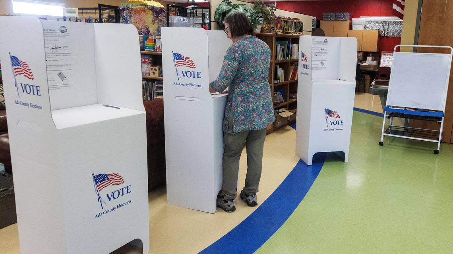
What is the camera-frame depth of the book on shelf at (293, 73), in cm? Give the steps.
Edges: (295, 64), (292, 80)
True span across the line of sight ≈ 29.6 cm
Span in the image = sqrt((295 - 292)^2 + (80 - 64)^2) = 16 px
Focal length ≈ 360 px
Distance from the camera = focal length * true span / span in the image = 360 * 29.6 / 16 = 666.0 cm
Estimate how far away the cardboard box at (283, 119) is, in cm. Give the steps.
Edges: (273, 124), (295, 117)
True span across the line of sight ≈ 38.6 cm
Span in the image = sqrt((295 - 273)^2 + (124 - 117)^2) = 23 px
Distance from the camera = focal length * true span / span in the image = 360 * 38.6 / 23 = 604.2 cm
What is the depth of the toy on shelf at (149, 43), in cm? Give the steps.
Edges: (150, 35), (149, 50)
True span across the line of sight ≈ 22.4 cm
Span in the image = sqrt((150 - 149)^2 + (50 - 35)^2) = 15 px
Distance from the camera = focal length * true span / span in the image = 360 * 22.4 / 15 = 537.6 cm
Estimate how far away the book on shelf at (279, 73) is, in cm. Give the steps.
Edges: (278, 65), (278, 82)
True span across the line of sight ≈ 29.7 cm
Span in the image = 82 - 65 = 17 px
Distance from the camera = focal length * true span / span in the image = 360 * 29.7 / 17 = 628.9 cm
